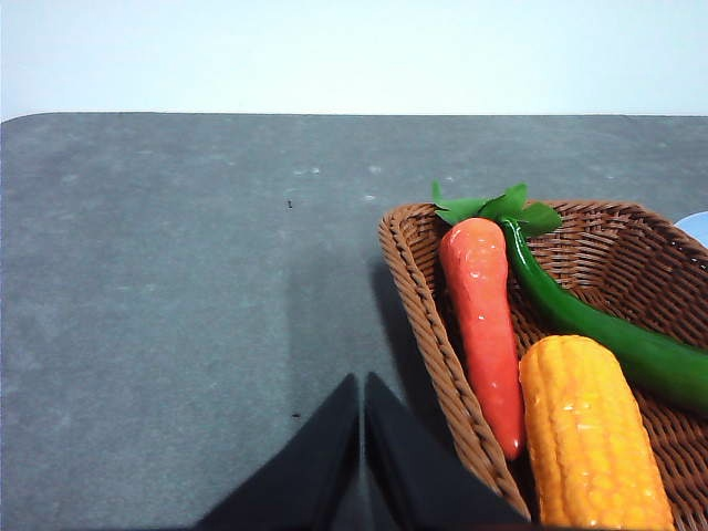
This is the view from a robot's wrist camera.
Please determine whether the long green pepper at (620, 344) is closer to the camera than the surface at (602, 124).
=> yes
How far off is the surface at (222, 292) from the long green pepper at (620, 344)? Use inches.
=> approx. 9.9 in
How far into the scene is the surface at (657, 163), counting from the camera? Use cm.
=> approx. 62.2 cm
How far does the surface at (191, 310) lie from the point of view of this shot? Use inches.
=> approx. 13.2 in
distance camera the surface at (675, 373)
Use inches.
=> approx. 9.9 in
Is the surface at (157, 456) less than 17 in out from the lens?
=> yes
